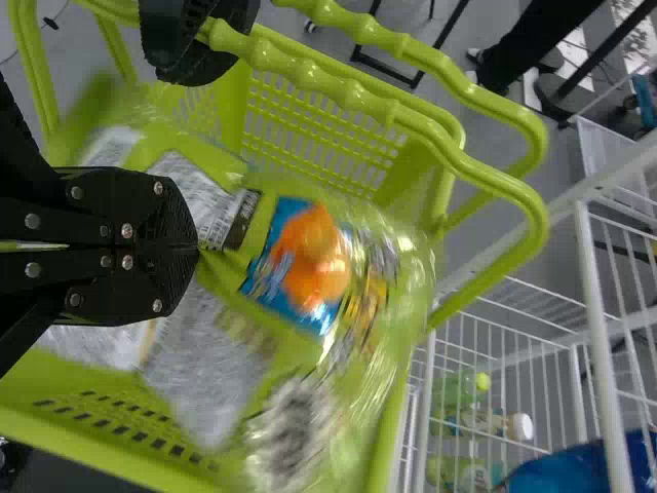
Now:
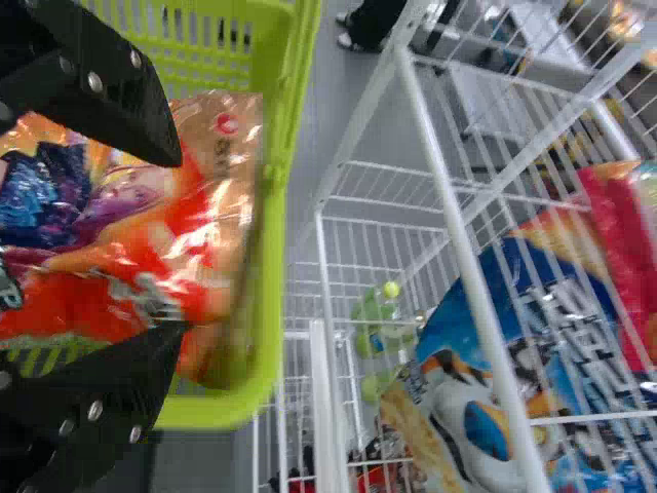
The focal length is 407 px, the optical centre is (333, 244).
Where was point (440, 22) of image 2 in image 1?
[578, 73]
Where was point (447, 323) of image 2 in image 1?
[556, 478]
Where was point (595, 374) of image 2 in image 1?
out of view
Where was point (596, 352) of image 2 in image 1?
out of view
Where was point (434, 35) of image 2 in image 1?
[567, 85]
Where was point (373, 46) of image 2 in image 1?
[499, 88]
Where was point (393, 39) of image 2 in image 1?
[574, 194]
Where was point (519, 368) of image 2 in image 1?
out of view
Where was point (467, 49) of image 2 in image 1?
[600, 104]
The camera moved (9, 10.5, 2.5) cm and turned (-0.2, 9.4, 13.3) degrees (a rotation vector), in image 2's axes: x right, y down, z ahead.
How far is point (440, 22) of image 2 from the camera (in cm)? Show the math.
Match in image 1: (578, 73)
Lens distortion: small
Without the rotation = (578, 73) rotated by (0.2, -9.4, -13.3) degrees = (454, 43)
Parallax in y = 43 − 22 = 21 px
Pixels from centre = 43 − 244 = -201 px
Depth = (focal length × move down − pixels from centre × move ahead) ÷ parallax = (407 × 10.5 − (-201) × 2.5) ÷ 21 = (4273.5 − (-502.5)) ÷ 21 = 4776 ÷ 21 = 227.4 cm
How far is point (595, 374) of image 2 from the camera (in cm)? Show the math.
Match in image 1: out of view, so can't triangulate
Depth ≈ 31.5 cm
